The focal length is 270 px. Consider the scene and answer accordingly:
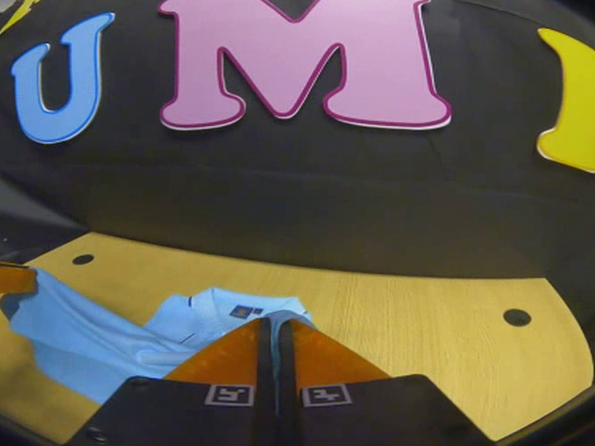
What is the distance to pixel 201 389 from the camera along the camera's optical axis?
2.54 inches

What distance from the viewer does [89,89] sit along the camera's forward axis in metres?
0.30

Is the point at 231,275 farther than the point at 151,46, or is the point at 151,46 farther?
the point at 231,275

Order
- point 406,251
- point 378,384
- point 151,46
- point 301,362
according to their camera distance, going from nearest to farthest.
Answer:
point 378,384, point 301,362, point 151,46, point 406,251

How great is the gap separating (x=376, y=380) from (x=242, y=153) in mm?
355

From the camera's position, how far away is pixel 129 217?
50.6 cm

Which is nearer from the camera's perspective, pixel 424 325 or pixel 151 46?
pixel 151 46

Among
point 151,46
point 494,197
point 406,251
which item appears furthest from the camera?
point 406,251

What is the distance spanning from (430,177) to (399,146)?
0.07m

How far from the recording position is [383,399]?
61 millimetres

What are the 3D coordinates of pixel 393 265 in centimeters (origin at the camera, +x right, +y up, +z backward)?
(17.5, -8.5, -45.9)

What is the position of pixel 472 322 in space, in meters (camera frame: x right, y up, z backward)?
(0.308, -0.190, -0.349)

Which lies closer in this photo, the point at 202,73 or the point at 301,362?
the point at 301,362

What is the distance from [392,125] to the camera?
0.30 metres

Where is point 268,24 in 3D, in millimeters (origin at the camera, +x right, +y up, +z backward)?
(-26, 275, -232)

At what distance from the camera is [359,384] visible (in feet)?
0.23

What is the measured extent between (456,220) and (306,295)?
290 mm

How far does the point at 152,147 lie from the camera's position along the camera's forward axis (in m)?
0.38

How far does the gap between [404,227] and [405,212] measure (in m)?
0.03

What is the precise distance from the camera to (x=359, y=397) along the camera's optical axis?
63 mm

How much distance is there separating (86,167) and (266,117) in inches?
16.58

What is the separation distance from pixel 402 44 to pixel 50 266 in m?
0.86

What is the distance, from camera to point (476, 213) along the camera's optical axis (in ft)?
1.16
